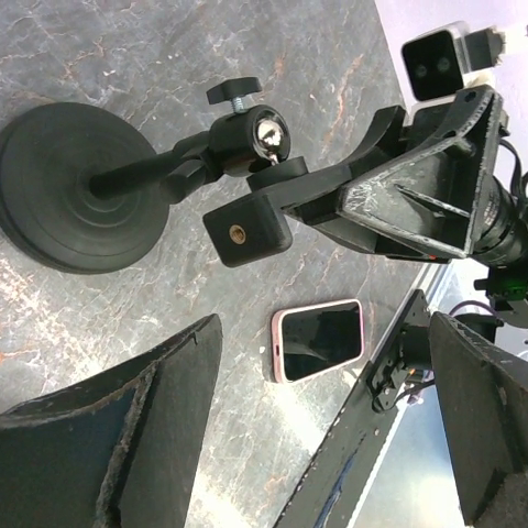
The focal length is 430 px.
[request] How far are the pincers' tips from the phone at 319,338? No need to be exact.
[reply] 0.33 meters
